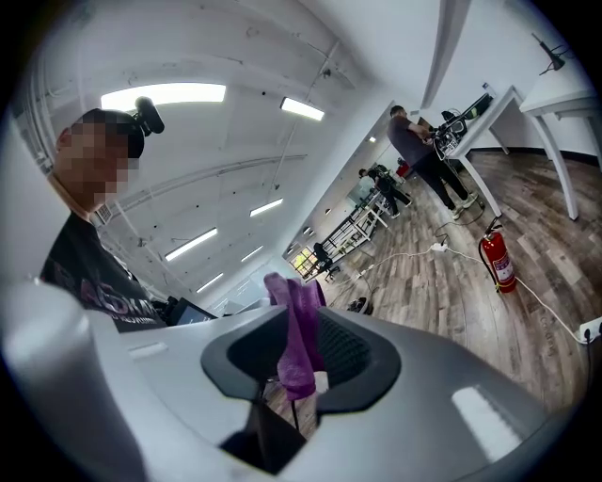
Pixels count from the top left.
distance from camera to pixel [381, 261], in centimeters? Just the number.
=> 240.6
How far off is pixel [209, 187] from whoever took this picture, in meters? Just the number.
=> 2.723
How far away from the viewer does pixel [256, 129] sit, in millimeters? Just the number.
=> 2300
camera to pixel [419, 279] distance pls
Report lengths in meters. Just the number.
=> 1.240
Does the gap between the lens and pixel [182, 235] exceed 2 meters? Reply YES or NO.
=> YES.
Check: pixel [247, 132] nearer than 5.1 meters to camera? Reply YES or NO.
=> YES.
